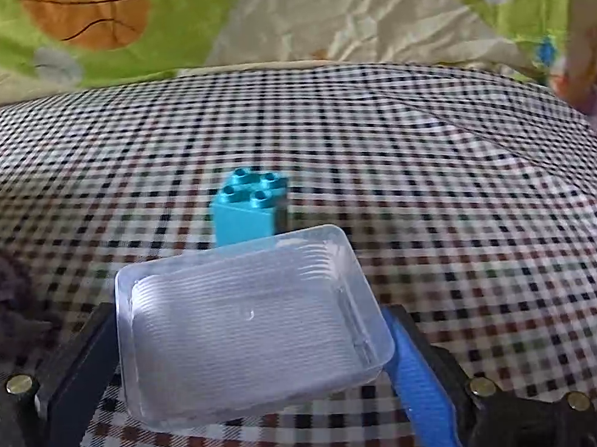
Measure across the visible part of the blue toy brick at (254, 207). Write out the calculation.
Real size ≈ 3.7 cm
Edges: (210, 207), (286, 207)
Size in pixels = 286 - 210 = 76 px
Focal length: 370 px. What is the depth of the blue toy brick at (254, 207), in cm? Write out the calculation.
Distance = focal length · real size / size in pixels = 370 · 3.7 / 76 = 18.0 cm
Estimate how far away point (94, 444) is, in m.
0.12
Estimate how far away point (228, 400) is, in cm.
9.2
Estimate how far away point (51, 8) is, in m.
0.34
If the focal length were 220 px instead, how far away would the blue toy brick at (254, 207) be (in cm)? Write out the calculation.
Distance = focal length · real size / size in pixels = 220 · 3.7 / 76 = 10.7 cm
